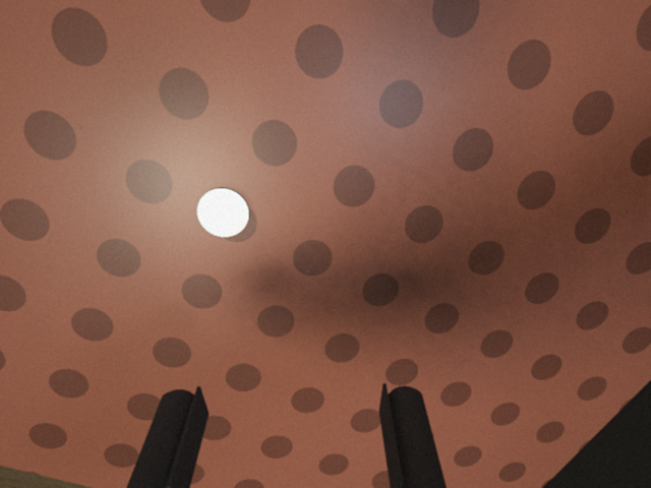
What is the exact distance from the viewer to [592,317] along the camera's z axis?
0.23 metres

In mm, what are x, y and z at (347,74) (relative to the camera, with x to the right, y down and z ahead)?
(10, -75, 161)

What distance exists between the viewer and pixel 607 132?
182 millimetres

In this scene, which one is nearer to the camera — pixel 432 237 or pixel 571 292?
pixel 432 237

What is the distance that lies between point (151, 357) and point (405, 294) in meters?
0.15

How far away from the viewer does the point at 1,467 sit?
141.1 centimetres

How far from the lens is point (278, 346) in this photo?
0.21 meters

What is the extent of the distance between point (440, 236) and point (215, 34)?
0.470 feet

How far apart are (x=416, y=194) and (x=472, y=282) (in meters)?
0.06

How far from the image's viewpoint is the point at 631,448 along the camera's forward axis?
1.349 feet

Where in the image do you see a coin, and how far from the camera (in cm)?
(223,211), 17.6 cm

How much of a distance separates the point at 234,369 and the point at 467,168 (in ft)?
0.56

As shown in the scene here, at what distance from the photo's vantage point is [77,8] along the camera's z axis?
143 mm

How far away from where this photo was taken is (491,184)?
0.612 feet

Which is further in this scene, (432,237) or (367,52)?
(432,237)

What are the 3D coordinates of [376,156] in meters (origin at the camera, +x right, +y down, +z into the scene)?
(0.025, -0.043, 0.175)

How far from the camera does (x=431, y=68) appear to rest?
16.3 cm

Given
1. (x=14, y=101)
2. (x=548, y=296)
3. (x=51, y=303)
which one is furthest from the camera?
(x=548, y=296)
